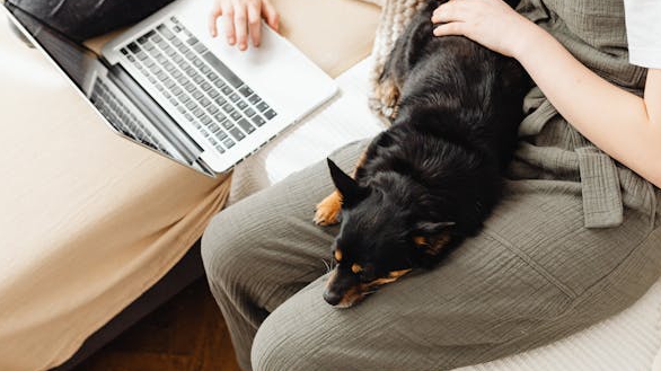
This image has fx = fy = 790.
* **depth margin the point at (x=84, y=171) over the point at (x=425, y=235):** 18.3 cm
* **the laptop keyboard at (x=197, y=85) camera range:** 88.2 cm
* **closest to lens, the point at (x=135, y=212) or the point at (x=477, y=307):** the point at (x=477, y=307)
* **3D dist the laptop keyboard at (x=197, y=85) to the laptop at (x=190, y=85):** 0.9 cm
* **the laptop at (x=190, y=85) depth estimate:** 88.3 cm
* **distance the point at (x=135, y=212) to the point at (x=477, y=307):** 39.7 cm
